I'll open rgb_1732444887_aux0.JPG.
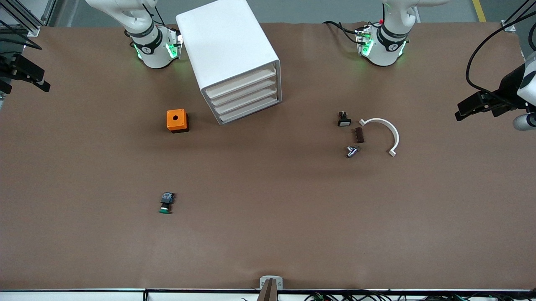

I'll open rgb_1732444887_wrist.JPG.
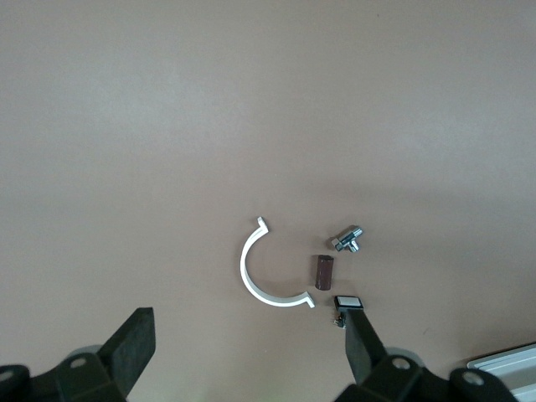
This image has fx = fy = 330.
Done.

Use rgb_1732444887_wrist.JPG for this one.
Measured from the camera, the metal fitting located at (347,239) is 60 cm away.
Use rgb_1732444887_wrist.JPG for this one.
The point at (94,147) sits 58 cm from the camera.
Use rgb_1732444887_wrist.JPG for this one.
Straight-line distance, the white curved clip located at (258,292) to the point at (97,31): 54 cm.
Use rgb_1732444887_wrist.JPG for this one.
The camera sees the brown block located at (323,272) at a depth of 61 cm.
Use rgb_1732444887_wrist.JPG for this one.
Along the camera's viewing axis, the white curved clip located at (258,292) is 63 cm out.
